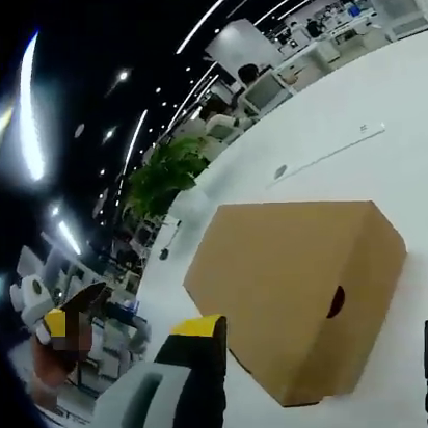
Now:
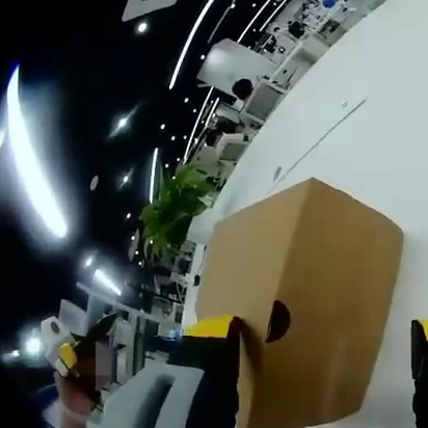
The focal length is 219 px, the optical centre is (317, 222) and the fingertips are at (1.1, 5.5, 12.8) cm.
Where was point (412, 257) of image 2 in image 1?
[413, 265]
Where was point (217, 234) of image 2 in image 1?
[221, 219]
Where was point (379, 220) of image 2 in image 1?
[396, 238]
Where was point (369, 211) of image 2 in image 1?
[393, 230]
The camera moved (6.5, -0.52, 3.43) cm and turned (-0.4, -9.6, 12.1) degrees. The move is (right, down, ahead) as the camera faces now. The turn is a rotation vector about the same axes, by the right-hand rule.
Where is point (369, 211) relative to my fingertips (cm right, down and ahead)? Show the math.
Match in image 1: (393, 230)
Lens distortion: small
Without the rotation = (393, 230) rotated by (0.4, 9.6, -12.1) degrees = (437, 208)
Shift in x = 437 − 369 = 68 px
Pixels from centre = 437 − 317 = 120 px
Depth = (focal length × move right − pixels from centre × move ahead) ÷ shift = (219 × 6.5 − 120 × 3.43) ÷ 68 = (1423.5 − 411.6) ÷ 68 = 1011.9 ÷ 68 = 14.9 cm
Right of the camera = (x − centre x) × depth ÷ focal length = (369 − 317) × 14.9 ÷ 219 = 3.5 cm
Down from the camera = (y − centre y) × depth ÷ focal length = (211 − 222) × 14.9 ÷ 219 = -0.7 cm
Offset = (right, down, depth) − fingertips = (3.5, -0.7, 14.9) − (1.1, 5.5, 12.8) = (2.4, -6.2, 2.1) cm
Would the fingertips close on that exact spot? no
